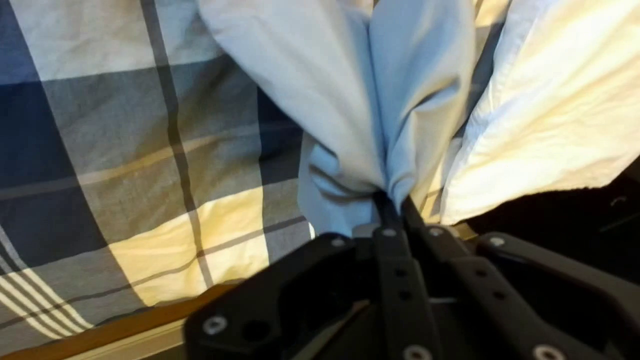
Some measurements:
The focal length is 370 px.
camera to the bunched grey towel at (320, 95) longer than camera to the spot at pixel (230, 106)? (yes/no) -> No
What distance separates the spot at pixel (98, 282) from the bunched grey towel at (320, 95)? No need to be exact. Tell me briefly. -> Somewhere around 0.32 m.
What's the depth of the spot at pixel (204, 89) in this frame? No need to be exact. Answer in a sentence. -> That's 0.31 m.
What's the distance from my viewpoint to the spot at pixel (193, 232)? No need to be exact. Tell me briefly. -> About 0.40 m.
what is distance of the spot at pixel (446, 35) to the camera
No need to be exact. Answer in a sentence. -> The depth is 0.15 m.
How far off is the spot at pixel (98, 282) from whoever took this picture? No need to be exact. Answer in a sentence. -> Its depth is about 0.37 m.
